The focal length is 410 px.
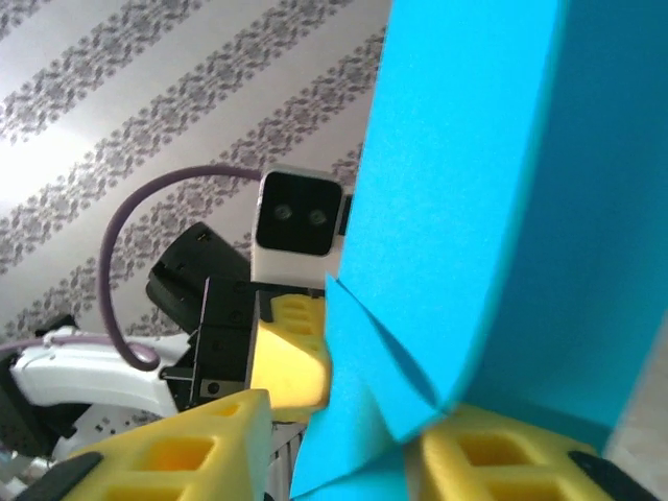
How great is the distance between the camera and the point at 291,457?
757 millimetres

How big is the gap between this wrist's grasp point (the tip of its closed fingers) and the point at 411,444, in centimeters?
1.9

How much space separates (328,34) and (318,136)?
0.170 meters

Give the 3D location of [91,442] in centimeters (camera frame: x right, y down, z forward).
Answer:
(-25.2, 19.4, 42.1)

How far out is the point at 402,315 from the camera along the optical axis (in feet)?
0.274

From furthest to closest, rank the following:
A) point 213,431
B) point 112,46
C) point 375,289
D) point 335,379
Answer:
point 112,46, point 335,379, point 375,289, point 213,431

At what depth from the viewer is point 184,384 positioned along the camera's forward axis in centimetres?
31.6

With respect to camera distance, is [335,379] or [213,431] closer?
[213,431]

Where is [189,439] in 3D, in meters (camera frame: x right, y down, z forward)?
(-0.025, 0.032, 0.071)

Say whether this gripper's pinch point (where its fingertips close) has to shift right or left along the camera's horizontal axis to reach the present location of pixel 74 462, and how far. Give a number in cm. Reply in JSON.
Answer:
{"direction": "left", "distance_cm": 4.1}

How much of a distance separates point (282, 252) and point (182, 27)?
24.69 inches

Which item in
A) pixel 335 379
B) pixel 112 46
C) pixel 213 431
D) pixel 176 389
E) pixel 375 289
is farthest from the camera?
pixel 112 46

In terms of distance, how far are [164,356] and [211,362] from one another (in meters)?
0.164

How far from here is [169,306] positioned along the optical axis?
286 mm

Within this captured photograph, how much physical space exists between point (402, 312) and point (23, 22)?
867mm

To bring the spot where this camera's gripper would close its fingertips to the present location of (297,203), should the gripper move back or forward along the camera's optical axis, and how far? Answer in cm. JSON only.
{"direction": "forward", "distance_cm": 11.7}

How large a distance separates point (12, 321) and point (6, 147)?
0.299 metres

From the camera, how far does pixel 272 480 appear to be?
0.737 m

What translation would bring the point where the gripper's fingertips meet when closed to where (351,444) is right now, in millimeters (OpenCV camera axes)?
(4, 11, 7)

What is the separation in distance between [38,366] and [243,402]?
1.252ft

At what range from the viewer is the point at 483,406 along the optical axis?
0.082 m

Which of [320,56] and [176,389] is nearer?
[176,389]

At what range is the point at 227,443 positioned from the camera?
0.067 m

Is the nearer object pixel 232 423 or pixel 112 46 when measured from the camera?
pixel 232 423

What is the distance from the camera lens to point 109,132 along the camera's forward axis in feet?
2.231

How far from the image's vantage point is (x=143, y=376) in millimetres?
330

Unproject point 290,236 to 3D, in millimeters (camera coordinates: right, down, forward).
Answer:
(-23, -10, 215)
